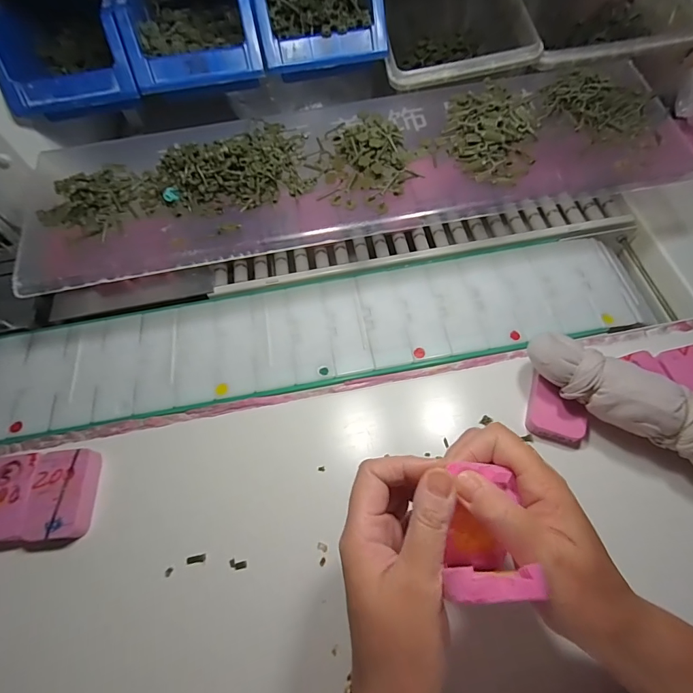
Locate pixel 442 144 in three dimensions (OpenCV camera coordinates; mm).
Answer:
(92, -193, 378)

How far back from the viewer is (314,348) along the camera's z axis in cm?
40.0

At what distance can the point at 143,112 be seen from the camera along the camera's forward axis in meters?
0.597

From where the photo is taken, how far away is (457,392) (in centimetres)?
72.8

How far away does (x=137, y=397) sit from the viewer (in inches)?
15.46

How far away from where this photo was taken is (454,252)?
1.448 feet

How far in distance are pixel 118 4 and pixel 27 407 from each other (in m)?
0.386

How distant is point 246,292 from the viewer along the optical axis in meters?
0.442

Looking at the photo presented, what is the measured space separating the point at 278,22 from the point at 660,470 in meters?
0.550

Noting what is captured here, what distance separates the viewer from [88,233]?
0.368 metres

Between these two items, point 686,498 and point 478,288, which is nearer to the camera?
point 686,498

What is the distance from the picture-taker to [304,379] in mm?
386

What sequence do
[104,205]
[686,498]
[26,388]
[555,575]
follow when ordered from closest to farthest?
[555,575] → [686,498] → [104,205] → [26,388]

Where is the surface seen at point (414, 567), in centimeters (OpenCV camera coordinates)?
(3.3, 10.6, 19.2)

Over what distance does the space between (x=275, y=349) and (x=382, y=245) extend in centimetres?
17.8

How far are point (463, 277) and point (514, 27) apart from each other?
0.287 metres

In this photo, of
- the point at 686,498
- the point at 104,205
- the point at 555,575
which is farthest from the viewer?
the point at 104,205

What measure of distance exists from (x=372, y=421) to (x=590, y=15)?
66.7 cm

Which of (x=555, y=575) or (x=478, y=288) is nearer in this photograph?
(x=555, y=575)

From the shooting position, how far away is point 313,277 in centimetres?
44.7

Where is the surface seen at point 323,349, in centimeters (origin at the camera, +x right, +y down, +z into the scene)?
(-2.2, 0.3, 39.9)

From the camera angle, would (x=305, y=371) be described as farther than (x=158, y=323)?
No

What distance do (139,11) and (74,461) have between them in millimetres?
425
